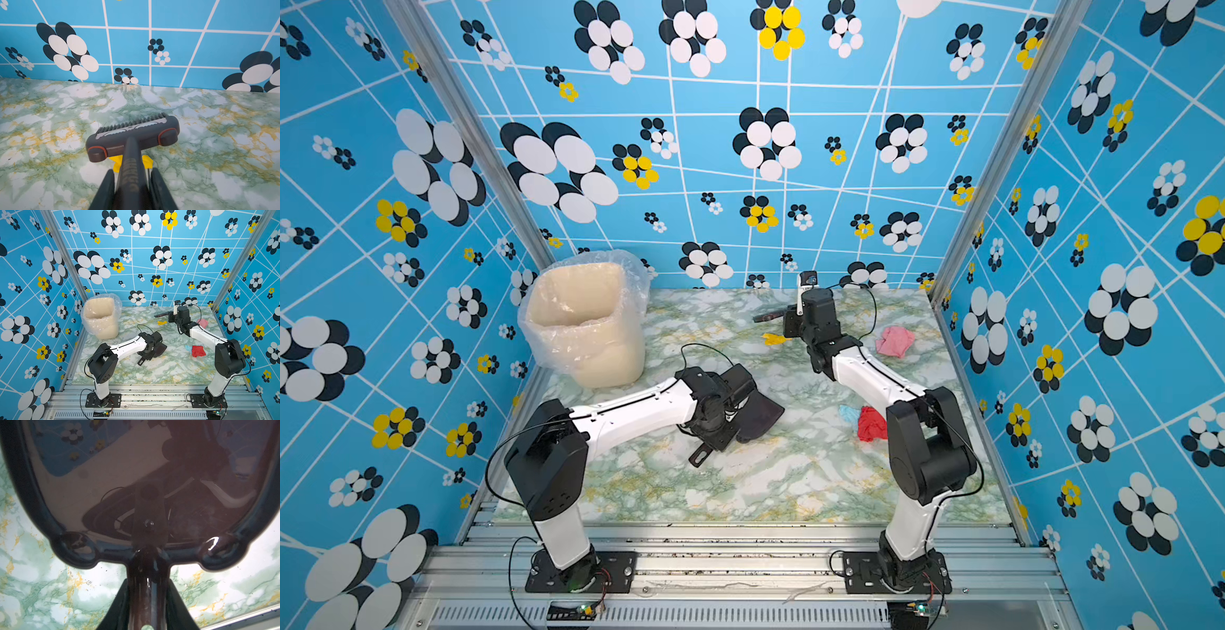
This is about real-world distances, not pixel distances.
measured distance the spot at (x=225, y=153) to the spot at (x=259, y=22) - 240 mm.
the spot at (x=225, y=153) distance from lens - 293 mm.
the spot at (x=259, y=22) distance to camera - 257 mm.
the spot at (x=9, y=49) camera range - 386 mm.
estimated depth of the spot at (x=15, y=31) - 336 mm.
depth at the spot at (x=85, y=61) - 381 mm.
